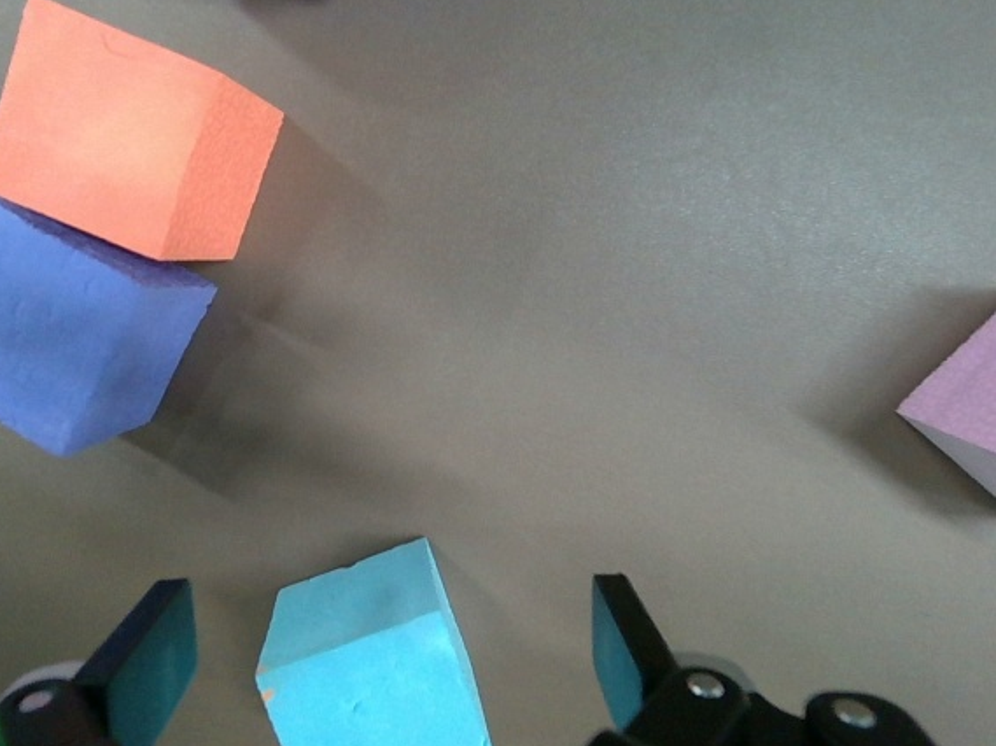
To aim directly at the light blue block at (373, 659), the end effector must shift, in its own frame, down.
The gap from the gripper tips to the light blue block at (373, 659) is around 6 cm.
